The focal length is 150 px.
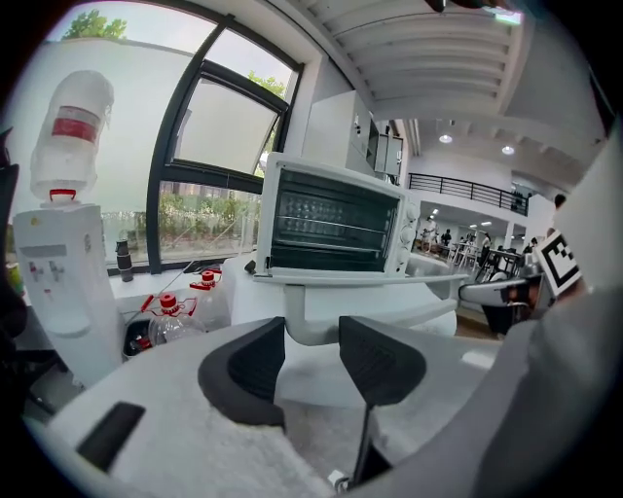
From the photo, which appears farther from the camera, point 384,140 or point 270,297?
point 384,140

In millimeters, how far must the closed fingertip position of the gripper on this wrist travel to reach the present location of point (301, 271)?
216

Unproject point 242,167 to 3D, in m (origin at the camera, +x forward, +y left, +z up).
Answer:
(1.130, 0.604, 0.687)

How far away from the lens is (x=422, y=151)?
512.3 cm

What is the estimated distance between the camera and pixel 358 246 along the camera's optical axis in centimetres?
39.3

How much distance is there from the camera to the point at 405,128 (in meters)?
4.136

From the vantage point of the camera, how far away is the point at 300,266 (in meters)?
0.332

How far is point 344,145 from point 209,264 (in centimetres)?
130.9

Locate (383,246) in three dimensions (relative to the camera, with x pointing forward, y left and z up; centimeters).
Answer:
(40.2, -20.7, -0.2)

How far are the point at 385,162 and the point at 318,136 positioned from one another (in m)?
0.711

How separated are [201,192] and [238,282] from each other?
104.2 cm

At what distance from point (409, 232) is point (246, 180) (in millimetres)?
1177

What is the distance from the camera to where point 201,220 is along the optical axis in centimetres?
99.1

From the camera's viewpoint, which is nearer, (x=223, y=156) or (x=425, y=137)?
(x=223, y=156)

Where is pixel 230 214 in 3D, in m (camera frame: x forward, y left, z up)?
(1.159, 0.704, 0.273)

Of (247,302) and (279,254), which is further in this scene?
(279,254)

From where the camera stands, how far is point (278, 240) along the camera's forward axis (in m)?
0.331

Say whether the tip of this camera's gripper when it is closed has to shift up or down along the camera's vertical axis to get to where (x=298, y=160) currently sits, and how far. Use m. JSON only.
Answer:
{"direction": "up", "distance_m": 0.226}

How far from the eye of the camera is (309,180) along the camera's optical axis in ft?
1.042

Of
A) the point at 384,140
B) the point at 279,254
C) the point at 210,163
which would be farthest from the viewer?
the point at 384,140

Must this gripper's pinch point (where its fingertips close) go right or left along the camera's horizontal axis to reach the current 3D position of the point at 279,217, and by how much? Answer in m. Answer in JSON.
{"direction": "left", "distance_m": 0.078}

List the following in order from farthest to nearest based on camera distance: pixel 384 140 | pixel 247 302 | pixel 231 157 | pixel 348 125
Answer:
1. pixel 384 140
2. pixel 231 157
3. pixel 348 125
4. pixel 247 302

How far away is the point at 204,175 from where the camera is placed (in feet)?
2.718

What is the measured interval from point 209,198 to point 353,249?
3.783 feet

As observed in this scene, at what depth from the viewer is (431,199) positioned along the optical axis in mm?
5433

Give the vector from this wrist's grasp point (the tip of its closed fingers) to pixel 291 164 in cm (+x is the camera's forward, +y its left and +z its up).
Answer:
(16.0, 4.9, 21.6)

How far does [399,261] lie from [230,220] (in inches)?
50.14
